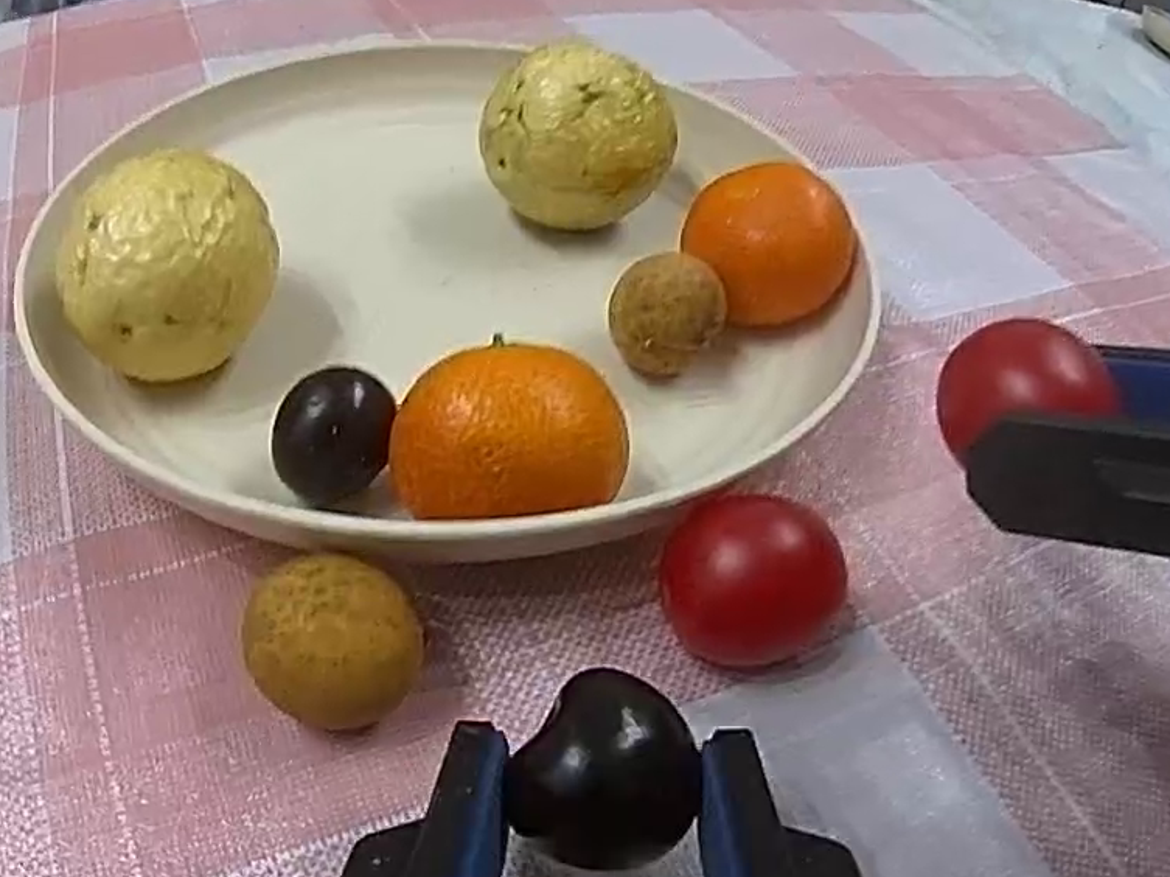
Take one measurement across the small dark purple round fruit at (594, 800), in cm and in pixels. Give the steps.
Actual size ~ 2.5 cm
Endpoints: (553, 858), (669, 700)
Apparent size = sqrt((669 - 553)**2 + (858 - 700)**2) = 196 px
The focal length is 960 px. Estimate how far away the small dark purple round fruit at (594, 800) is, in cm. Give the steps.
Depth = focal length * actual size / apparent size = 960 * 2.5 / 196 = 12.2 cm
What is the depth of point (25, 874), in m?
0.122
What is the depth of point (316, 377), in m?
0.163
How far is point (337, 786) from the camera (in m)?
0.142
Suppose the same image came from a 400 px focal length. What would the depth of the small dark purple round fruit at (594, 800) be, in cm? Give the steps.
Depth = focal length * actual size / apparent size = 400 * 2.5 / 196 = 5.1 cm
